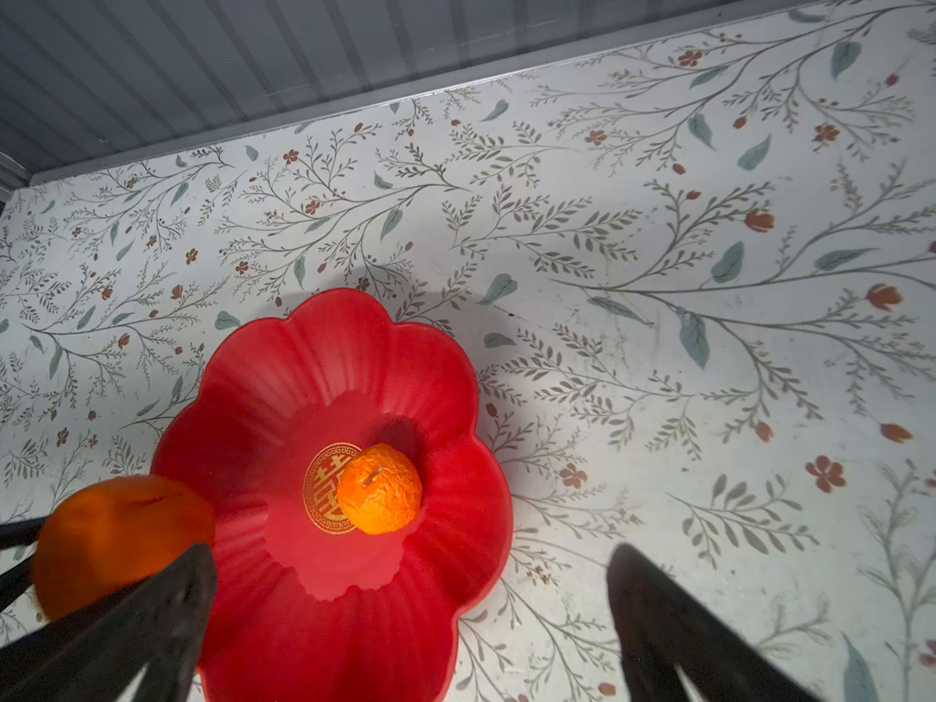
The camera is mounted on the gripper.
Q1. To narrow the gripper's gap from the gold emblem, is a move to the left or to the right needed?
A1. left

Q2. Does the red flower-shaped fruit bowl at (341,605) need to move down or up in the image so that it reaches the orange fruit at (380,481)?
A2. up

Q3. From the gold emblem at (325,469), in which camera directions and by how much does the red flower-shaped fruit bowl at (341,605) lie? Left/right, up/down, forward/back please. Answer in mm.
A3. 19mm right, then 73mm down, then 38mm back

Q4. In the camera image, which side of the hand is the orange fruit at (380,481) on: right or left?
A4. left

